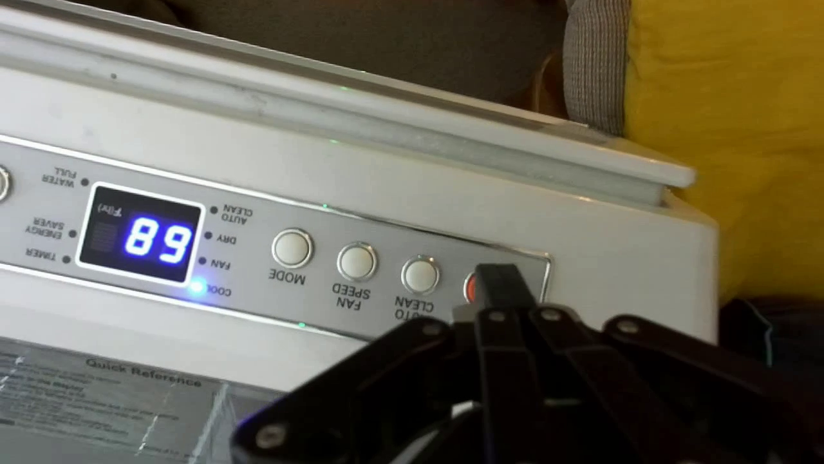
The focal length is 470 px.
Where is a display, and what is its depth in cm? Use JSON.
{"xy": [141, 226], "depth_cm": 18.4}
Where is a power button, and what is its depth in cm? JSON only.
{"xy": [4, 171], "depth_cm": 17.9}
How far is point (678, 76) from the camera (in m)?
0.438
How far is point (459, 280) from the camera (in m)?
0.192
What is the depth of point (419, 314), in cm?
19.3
